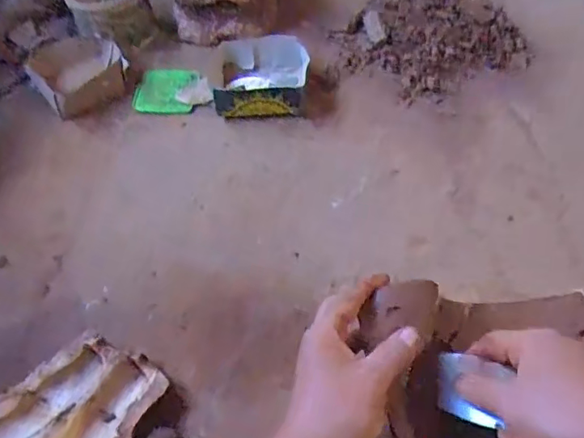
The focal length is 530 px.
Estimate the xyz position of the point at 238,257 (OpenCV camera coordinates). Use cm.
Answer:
(-9.3, 6.6, 91.2)

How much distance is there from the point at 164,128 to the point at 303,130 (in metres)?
0.293

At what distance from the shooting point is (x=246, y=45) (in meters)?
1.191

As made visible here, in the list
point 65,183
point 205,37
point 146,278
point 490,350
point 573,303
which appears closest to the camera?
point 490,350

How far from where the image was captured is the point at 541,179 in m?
0.962

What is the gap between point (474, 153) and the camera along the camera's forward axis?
3.347 feet

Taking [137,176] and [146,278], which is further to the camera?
[137,176]

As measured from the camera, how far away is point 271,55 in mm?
1176

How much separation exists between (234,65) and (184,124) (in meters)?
0.184

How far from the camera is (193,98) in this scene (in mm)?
1142

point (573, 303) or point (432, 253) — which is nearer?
point (573, 303)

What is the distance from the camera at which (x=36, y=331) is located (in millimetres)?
856

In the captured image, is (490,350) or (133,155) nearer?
(490,350)

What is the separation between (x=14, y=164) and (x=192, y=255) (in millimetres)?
422

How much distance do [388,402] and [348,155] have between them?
0.694m

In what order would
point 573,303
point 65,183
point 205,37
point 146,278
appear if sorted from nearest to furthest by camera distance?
point 573,303 → point 146,278 → point 65,183 → point 205,37

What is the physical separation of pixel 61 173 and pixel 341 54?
66.2cm

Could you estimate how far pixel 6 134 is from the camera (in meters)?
1.067

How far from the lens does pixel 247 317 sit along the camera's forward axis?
85.0 centimetres

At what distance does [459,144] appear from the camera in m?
1.035

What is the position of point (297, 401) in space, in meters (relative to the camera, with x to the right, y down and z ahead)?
(0.004, 0.126, 0.364)

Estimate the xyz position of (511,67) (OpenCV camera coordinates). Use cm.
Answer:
(46.3, -32.0, 111.4)

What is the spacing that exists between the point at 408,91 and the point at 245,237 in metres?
0.484
